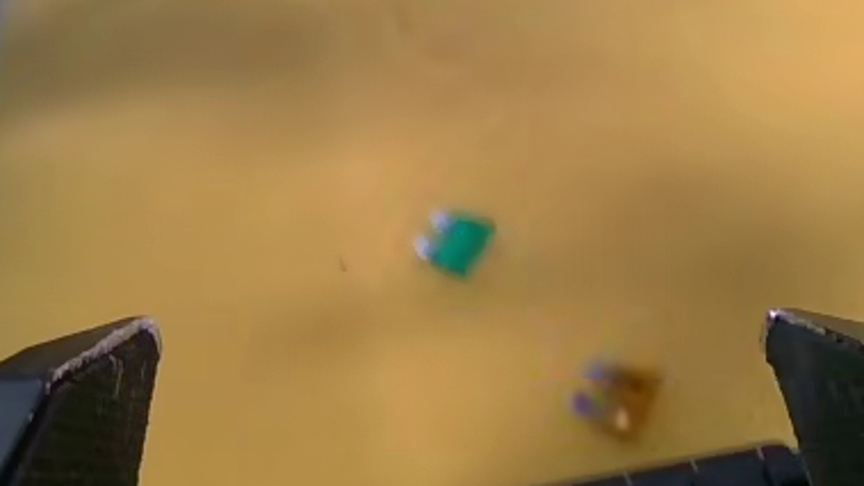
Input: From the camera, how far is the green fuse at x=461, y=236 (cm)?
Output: 25.1 cm
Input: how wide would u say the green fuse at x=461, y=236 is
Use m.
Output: 0.017 m
